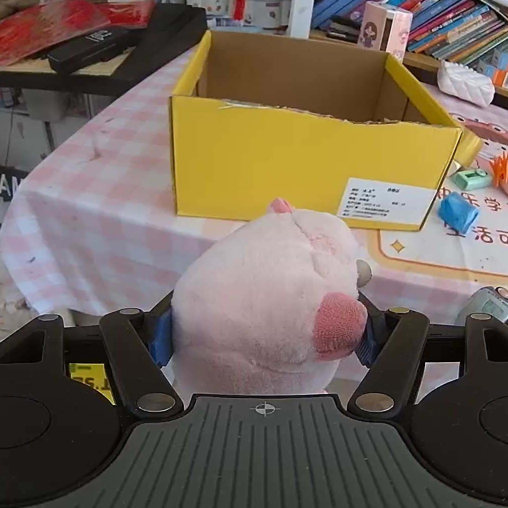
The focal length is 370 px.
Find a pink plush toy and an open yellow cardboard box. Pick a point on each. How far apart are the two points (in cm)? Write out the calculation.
Pink plush toy: pixel (265, 308), depth: about 10.7 cm
Open yellow cardboard box: pixel (294, 154), depth: about 28.5 cm
Difference across the image: about 7.2 cm
Depth difference = 28.5 - 10.7 = 17.8 cm
Straight-line distance = sqrt(difference across the image^2 + depth difference^2) = sqrt(7.2^2 + 17.8^2) = 19.2 cm
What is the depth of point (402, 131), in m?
0.271
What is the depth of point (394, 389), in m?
0.063
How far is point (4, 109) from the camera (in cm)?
106.7
